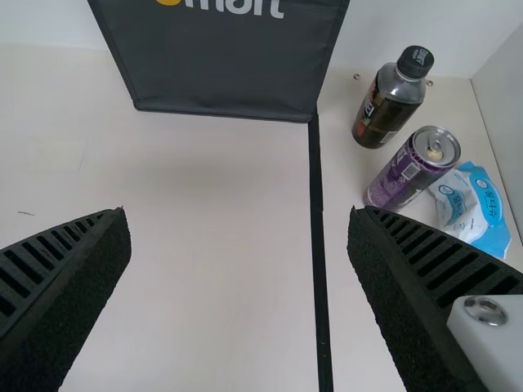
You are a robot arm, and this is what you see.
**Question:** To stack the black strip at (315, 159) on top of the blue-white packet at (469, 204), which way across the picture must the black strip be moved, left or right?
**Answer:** right

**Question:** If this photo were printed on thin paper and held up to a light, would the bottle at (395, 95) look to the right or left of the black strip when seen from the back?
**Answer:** left

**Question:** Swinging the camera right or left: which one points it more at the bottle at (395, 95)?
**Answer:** right

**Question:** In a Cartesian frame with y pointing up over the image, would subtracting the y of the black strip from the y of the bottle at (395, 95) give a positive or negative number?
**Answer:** positive

